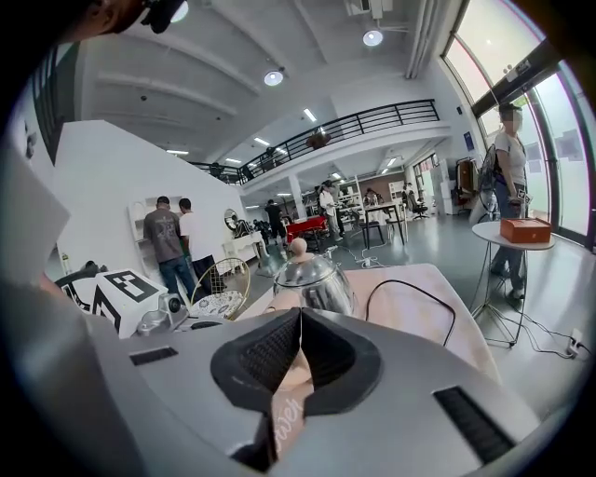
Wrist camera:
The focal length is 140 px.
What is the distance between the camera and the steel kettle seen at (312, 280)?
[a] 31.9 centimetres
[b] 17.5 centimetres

b

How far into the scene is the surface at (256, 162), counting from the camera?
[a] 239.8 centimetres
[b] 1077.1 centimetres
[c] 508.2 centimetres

c

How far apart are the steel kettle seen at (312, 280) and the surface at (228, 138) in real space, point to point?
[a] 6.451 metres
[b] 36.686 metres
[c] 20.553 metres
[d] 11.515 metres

a

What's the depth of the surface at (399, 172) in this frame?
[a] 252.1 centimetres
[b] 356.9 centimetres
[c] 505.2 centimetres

c

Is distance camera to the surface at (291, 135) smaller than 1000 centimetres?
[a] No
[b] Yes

b

